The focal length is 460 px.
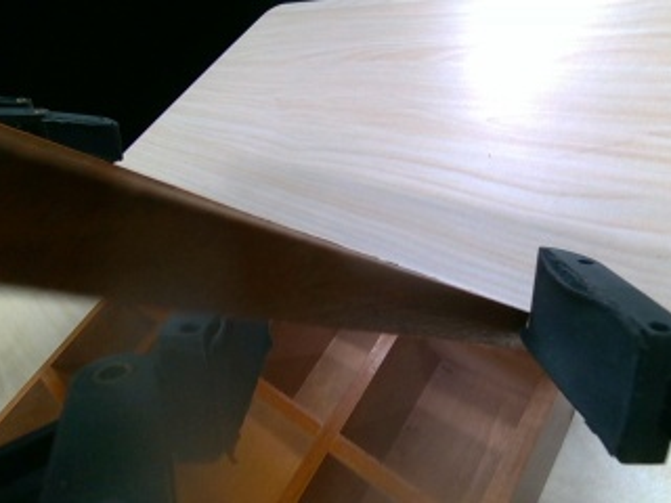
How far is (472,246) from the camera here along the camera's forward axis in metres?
0.259

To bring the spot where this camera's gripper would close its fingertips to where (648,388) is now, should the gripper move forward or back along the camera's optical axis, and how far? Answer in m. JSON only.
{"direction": "back", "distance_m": 0.045}

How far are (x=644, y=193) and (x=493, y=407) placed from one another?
14.0cm

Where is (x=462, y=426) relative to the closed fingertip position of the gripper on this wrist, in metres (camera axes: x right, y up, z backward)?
(0.042, -0.073, -0.091)

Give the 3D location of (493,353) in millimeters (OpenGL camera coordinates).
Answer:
(76, -49, -213)

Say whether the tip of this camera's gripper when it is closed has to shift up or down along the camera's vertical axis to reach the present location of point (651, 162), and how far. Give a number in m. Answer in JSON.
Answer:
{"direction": "up", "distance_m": 0.055}

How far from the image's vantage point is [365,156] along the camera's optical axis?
13.78 inches

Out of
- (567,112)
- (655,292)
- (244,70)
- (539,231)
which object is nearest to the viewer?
(655,292)

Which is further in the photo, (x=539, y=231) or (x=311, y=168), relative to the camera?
(x=311, y=168)

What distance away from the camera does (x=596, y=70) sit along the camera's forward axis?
0.975 ft

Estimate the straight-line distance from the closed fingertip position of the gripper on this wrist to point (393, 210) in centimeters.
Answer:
19.6

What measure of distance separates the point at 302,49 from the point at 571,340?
1.631 ft

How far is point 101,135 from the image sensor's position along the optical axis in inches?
10.58

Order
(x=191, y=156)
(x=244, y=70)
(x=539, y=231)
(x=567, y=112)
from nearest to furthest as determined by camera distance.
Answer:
(x=539, y=231)
(x=567, y=112)
(x=191, y=156)
(x=244, y=70)

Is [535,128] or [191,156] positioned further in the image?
[191,156]

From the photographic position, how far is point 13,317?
43.5 centimetres

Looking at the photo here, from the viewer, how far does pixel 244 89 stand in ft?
1.684

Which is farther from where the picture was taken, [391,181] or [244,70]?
[244,70]

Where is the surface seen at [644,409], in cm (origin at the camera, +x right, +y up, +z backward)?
(4.8, -2.5, -6.8)

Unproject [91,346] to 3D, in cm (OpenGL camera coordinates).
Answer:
(-14.9, -5.8, -28.6)

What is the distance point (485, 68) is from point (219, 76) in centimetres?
34.4

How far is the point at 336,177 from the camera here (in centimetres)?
35.0

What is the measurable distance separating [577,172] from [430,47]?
0.207m

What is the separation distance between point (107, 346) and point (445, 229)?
223 millimetres

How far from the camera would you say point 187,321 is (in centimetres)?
7.3

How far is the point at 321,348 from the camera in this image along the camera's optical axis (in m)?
0.259

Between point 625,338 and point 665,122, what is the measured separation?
0.248 m
